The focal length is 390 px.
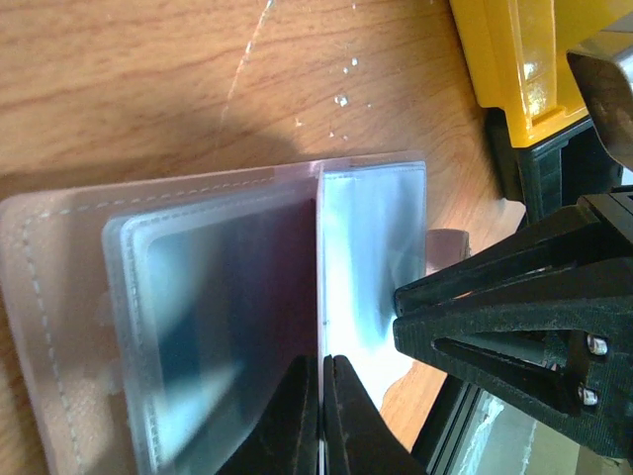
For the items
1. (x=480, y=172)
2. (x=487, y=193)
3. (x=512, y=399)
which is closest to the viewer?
(x=512, y=399)

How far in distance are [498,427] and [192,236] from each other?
466mm

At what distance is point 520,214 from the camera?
395mm

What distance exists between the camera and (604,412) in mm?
118

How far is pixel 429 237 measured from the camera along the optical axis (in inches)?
7.28

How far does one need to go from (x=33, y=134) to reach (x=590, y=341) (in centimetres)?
14.5

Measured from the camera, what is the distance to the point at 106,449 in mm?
75

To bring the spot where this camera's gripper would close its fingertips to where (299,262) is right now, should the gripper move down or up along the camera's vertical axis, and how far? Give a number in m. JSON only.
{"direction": "up", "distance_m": 0.028}

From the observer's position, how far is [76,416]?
0.070 meters

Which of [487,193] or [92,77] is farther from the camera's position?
[487,193]

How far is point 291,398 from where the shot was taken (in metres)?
0.071

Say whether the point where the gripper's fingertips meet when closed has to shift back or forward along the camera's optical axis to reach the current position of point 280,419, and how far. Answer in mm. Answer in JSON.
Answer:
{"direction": "back", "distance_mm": 31}

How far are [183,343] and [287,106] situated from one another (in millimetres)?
68

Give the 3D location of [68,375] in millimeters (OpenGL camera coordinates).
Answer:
(-44, -24, -68)

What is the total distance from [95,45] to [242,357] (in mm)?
74

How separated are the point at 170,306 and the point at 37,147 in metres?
0.037

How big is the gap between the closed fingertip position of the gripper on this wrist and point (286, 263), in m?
0.032

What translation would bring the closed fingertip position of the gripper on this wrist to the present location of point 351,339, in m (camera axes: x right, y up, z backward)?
(0.012, -0.001, -0.044)

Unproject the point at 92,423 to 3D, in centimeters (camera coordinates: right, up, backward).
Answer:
(-4.2, -3.5, -7.2)

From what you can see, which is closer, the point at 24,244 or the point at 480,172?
the point at 24,244

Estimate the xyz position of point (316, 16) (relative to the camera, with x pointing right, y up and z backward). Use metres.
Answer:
(0.001, 0.065, -0.113)

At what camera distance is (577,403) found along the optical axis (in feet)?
0.410

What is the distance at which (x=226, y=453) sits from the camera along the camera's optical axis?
98mm

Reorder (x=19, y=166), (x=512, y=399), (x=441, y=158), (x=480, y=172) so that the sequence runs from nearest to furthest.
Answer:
(x=19, y=166) < (x=512, y=399) < (x=441, y=158) < (x=480, y=172)

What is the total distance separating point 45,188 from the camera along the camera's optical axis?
2.52 inches

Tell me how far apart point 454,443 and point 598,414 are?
0.678ft

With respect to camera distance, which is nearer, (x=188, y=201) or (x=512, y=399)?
(x=188, y=201)
